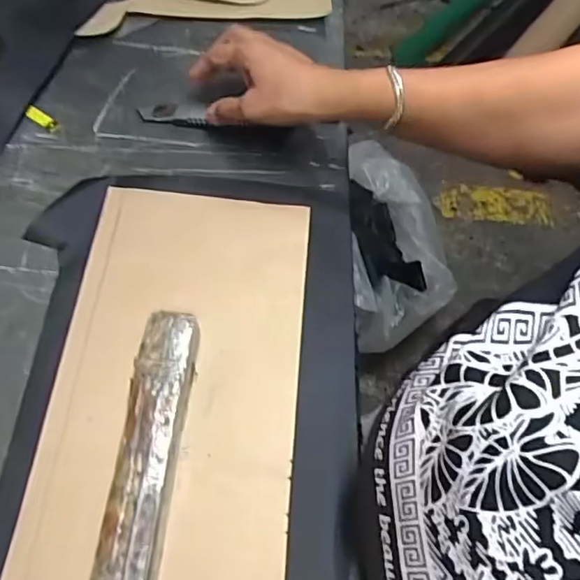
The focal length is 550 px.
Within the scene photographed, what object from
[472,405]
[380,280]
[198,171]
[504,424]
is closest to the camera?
[504,424]

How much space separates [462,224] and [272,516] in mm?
1428

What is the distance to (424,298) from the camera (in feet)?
4.172

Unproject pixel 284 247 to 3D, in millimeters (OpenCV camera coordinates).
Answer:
(-6, -39, 508)

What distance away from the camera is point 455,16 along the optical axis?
6.365 feet

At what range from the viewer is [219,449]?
1.380 ft

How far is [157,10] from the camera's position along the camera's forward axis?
0.653 m

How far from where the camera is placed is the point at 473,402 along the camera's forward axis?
10.15 inches

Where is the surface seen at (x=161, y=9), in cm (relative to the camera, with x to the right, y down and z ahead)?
(-15.4, -33.5, 65.4)

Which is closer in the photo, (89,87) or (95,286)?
(95,286)

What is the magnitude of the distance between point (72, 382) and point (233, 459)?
0.147 m

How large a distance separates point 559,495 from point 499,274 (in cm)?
149.5

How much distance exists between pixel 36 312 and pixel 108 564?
0.216 metres

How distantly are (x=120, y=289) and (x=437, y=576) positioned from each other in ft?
1.110

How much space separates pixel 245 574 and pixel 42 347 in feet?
0.794

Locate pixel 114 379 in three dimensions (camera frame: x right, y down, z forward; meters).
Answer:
(-0.145, 0.074, 0.452)

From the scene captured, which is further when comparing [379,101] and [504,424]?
[379,101]

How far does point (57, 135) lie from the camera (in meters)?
0.563

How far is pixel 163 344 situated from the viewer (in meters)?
0.427

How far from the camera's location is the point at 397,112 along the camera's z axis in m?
0.445

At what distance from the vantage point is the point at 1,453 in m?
0.417

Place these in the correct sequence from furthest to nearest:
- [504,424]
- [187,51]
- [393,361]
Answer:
1. [393,361]
2. [187,51]
3. [504,424]

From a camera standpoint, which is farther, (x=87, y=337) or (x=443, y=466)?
(x=87, y=337)
